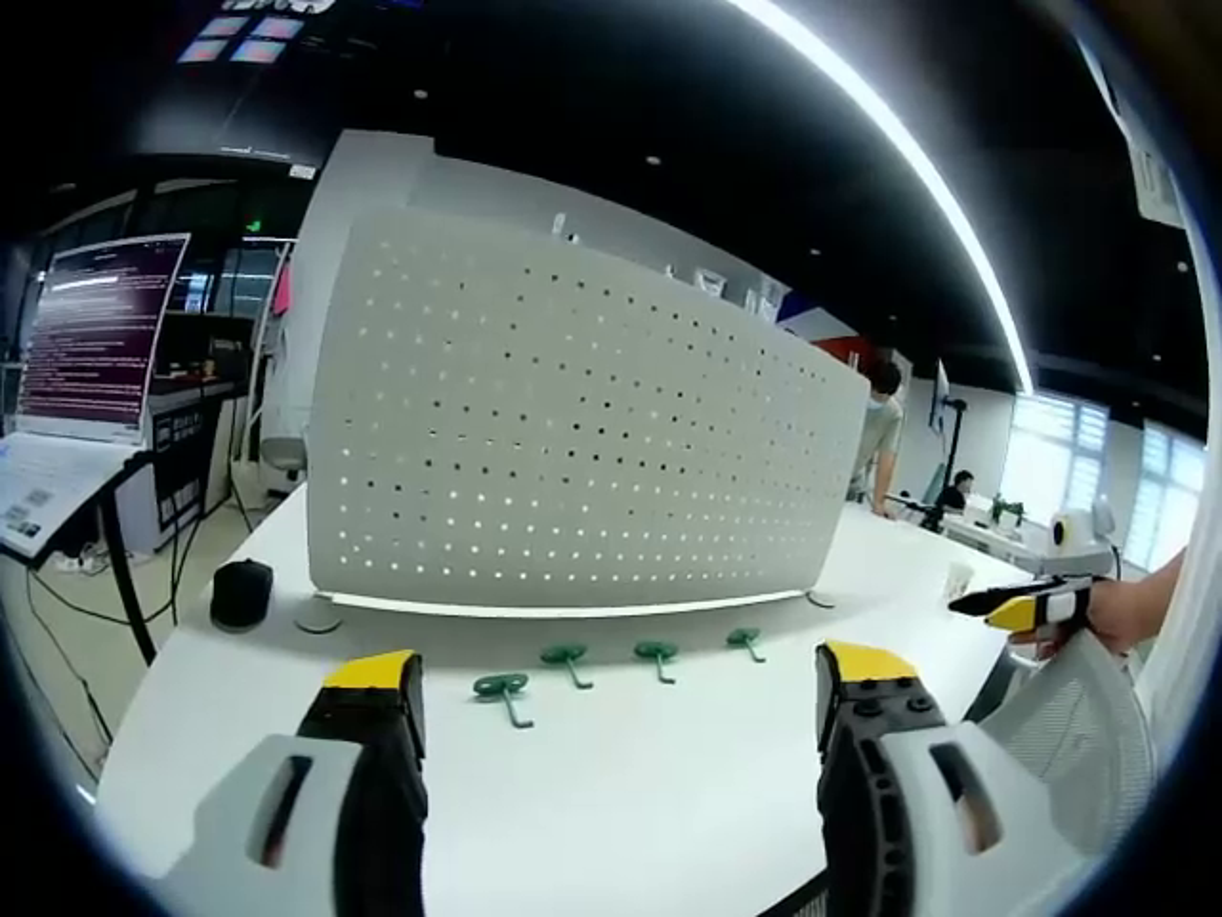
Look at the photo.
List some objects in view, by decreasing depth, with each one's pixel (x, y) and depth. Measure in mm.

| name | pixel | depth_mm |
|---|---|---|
| computer monitor | [940, 392] | 1598 |
| gray mesh chair | [287, 455] | 1387 |
| green hook | [659, 652] | 371 |
| white pegboard | [503, 417] | 343 |
| green hook | [560, 654] | 336 |
| green hook | [503, 686] | 272 |

